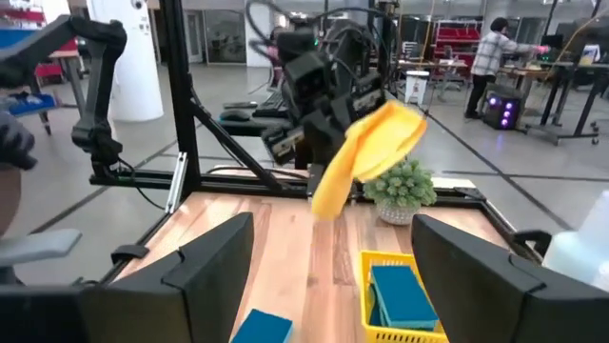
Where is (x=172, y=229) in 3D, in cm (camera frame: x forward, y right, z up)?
(65.7, -27.9, -11.9)

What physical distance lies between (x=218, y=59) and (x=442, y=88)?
13.020 feet

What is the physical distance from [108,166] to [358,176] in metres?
0.77

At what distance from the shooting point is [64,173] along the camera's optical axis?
288.7cm

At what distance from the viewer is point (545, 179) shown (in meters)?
3.15

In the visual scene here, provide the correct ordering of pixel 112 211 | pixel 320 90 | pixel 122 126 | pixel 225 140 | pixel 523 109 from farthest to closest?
1. pixel 523 109
2. pixel 122 126
3. pixel 112 211
4. pixel 225 140
5. pixel 320 90

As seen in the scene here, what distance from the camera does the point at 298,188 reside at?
2.630ft

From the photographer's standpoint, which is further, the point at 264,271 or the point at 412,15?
the point at 412,15

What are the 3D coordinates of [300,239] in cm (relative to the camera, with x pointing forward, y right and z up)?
(63.3, -0.7, -13.6)

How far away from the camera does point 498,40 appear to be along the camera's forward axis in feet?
14.23

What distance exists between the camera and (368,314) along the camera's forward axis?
43.4 centimetres

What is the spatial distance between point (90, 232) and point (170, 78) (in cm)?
189.5

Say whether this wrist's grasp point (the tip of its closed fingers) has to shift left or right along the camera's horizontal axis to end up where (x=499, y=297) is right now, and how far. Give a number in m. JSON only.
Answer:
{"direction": "right", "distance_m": 0.031}

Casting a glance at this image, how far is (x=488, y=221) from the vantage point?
712 mm

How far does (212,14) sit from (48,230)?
13.424 ft

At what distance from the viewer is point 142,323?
47 mm

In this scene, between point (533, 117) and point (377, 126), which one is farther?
point (533, 117)

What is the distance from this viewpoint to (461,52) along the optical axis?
512.6cm

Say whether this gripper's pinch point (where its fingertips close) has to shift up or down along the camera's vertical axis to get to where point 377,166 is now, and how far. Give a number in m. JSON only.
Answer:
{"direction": "up", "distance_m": 0.026}

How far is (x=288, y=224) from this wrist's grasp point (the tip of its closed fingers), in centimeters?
58.4

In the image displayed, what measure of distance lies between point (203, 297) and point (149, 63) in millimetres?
4716

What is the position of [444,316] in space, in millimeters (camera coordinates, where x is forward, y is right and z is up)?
(85, 39, -40)

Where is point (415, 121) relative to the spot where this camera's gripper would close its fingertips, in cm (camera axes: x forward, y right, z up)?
(19.8, 10.1, 7.0)

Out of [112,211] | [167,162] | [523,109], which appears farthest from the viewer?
[523,109]

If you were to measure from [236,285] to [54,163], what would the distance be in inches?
153.14

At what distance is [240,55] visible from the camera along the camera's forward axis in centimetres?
518.0

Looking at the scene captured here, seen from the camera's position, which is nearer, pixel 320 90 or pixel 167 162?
pixel 320 90
